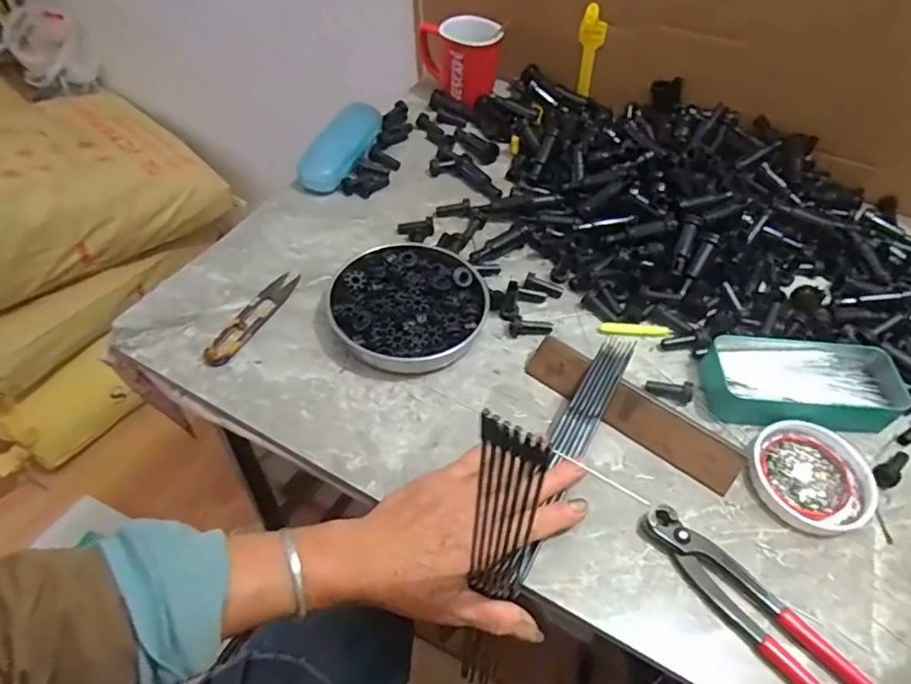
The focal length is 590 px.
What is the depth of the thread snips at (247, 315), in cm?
52.3
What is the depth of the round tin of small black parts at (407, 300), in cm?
53.2
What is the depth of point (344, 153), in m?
0.639
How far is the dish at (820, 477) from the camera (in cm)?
45.7
